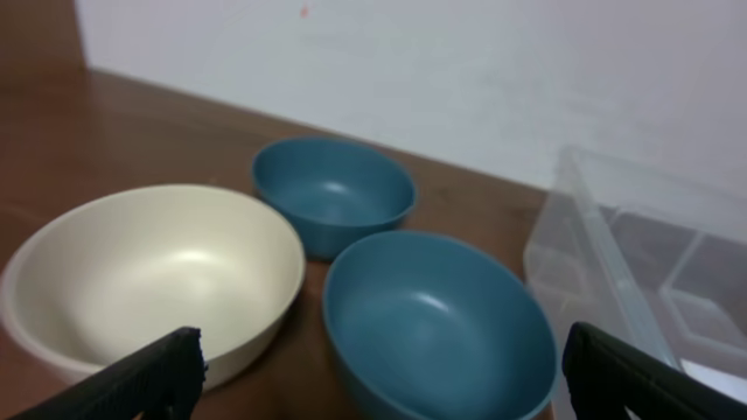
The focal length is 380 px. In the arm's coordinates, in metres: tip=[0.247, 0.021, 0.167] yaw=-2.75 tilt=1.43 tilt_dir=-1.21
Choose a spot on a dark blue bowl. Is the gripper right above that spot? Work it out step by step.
Dark blue bowl: pixel (437, 322)
Where the gripper would land: below the picture
Offset right in the picture ≈ 0.097 m
Offset up in the picture ≈ 0.160 m
Picture right, in the arm's axes = (cos(yaw), sin(yaw)) = (cos(-2.75), sin(-2.75)) = (-0.924, -0.382)
Picture up, in the arm's axes = (-sin(yaw), cos(yaw)) = (0.382, -0.924)
Move = offset right × picture right + offset up × picture up = 0.097 × (-0.924, -0.382) + 0.160 × (0.382, -0.924) = (-0.029, -0.185) m
Target = tip + move = (0.247, 0.021) + (-0.029, -0.185) = (0.218, -0.164) m
Distance to move = √((-0.029)² + (-0.185)²) = 0.187 m
Lined up (within 0.02 m)? 0.187 ≥ 0.02, so no
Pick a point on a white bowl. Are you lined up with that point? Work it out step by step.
White bowl: pixel (167, 257)
Where the gripper would land: below the picture
Offset right in the picture ≈ -0.137 m
Offset up in the picture ≈ 0.178 m
Picture right, in the arm's axes = (cos(yaw), sin(yaw)) = (cos(-2.75), sin(-2.75)) = (-0.924, -0.382)
Picture up, in the arm's axes = (-sin(yaw), cos(yaw)) = (0.382, -0.924)
Move = offset right × picture right + offset up × picture up = -0.137 × (-0.924, -0.382) + 0.178 × (0.382, -0.924) = (0.195, -0.112) m
Target = tip + move = (0.247, 0.021) + (0.195, -0.112) = (0.442, -0.091) m
Distance to move = √(0.195² + (-0.112)²) = 0.225 m
Lined up (within 0.02 m)? 0.225 ≥ 0.02, so no
